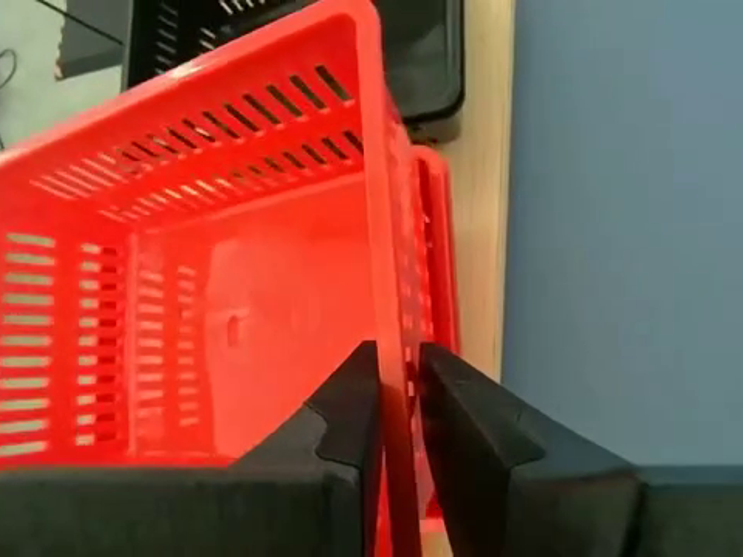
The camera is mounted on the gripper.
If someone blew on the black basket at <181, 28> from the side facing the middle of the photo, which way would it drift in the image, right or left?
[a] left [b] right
[a] left
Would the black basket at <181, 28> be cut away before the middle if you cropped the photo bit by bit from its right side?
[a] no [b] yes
[a] no
